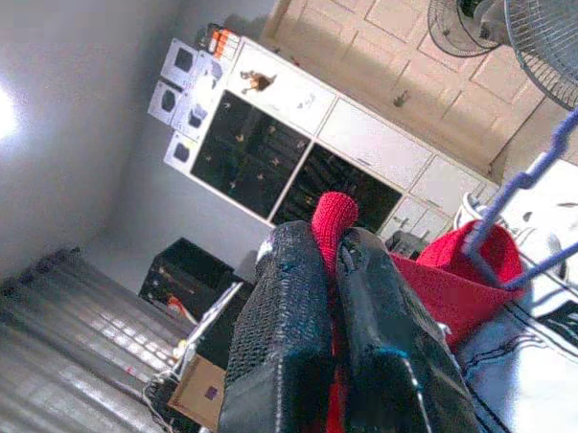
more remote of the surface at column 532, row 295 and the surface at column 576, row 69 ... surface at column 576, row 69
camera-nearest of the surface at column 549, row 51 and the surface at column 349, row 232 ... surface at column 349, row 232
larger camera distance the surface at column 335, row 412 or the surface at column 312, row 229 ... surface at column 312, row 229
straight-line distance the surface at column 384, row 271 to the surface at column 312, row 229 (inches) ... 0.8
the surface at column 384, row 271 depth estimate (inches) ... 2.8
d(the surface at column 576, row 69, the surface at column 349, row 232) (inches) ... 30.0
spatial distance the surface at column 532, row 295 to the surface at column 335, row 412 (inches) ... 7.8
